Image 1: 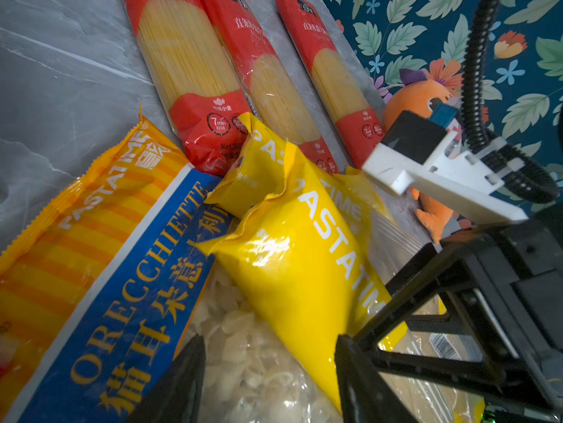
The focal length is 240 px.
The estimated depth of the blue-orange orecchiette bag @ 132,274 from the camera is 121 mm.
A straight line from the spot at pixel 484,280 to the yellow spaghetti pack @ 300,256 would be 82 mm long.
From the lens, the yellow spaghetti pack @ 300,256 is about 130 mm away.
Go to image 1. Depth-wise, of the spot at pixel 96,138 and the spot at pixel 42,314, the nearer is the spot at pixel 42,314.
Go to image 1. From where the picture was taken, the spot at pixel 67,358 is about 98 mm away.
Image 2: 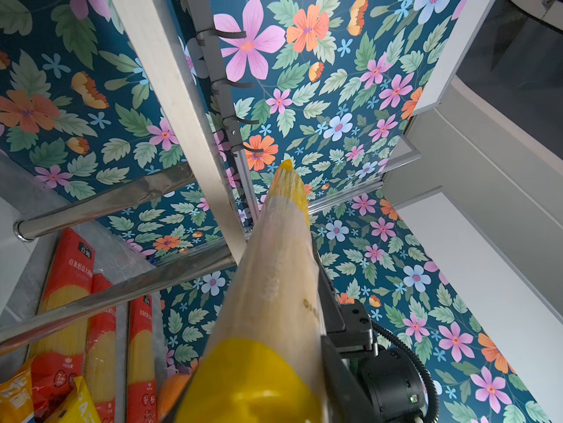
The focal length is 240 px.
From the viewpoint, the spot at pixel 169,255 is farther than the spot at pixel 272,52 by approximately 413 mm.
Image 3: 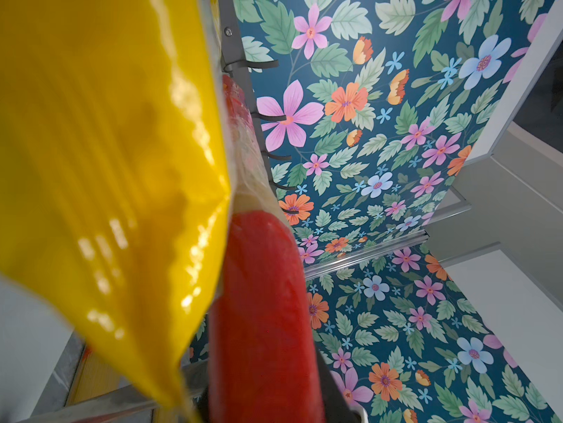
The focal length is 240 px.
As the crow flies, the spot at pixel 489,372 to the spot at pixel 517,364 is 94 mm.
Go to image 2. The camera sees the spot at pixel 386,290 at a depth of 810 mm.
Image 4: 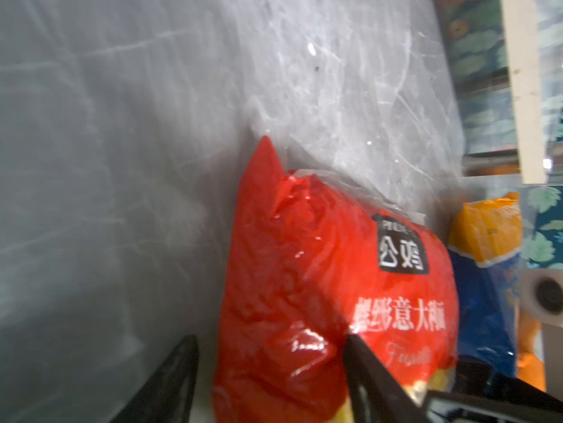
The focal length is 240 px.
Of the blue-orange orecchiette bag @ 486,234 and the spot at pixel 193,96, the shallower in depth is the spot at pixel 193,96.
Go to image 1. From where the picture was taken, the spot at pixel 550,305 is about 97 mm away.
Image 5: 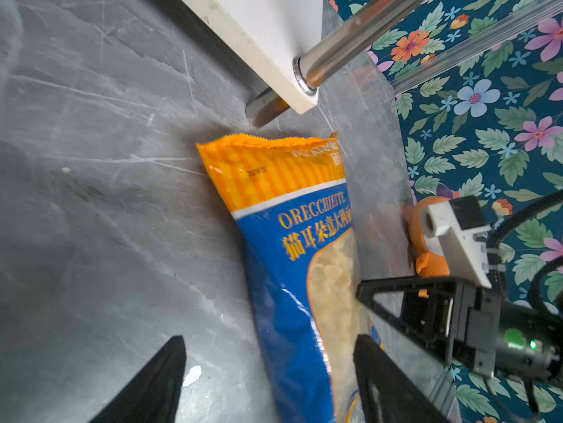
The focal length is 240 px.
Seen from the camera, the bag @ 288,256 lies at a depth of 180 mm.
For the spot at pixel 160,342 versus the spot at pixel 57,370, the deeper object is the spot at pixel 160,342.
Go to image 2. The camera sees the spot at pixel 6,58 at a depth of 323 mm.
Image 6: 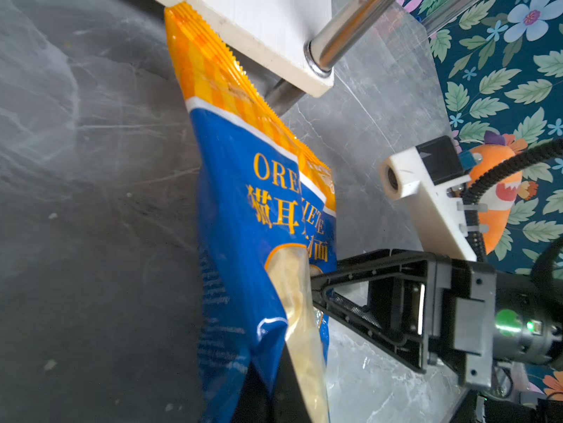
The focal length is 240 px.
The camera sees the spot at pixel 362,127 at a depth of 349 mm.
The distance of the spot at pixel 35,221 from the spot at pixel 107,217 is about 33 mm.
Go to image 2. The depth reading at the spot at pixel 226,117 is 484 mm.
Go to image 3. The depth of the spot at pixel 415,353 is 726 mm.
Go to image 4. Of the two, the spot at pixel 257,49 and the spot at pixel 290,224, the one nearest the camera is the spot at pixel 290,224.
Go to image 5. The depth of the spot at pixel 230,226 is 194 mm.
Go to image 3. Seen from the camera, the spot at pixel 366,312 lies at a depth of 811 mm.
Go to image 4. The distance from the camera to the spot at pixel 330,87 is 138 mm.
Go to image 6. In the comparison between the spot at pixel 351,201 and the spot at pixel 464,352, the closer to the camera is the spot at pixel 464,352.
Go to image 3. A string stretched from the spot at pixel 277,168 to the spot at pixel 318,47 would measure 227 mm.
